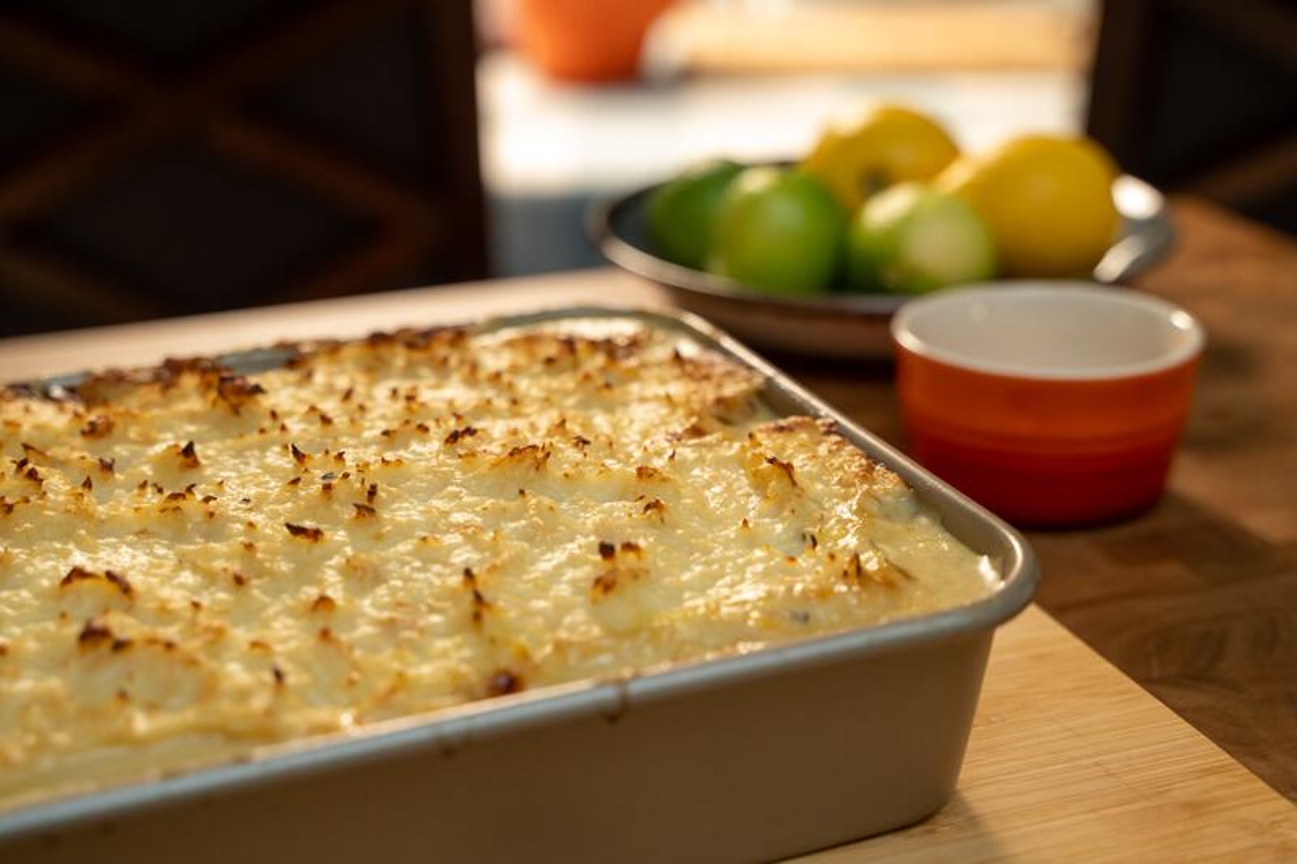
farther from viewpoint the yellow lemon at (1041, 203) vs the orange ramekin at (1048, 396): yellow lemon
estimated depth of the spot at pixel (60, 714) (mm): 543
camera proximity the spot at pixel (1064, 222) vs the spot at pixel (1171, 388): spot at pixel (1171, 388)
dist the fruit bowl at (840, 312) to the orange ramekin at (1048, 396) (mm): 117
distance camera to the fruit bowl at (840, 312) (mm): 794
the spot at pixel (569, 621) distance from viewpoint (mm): 572
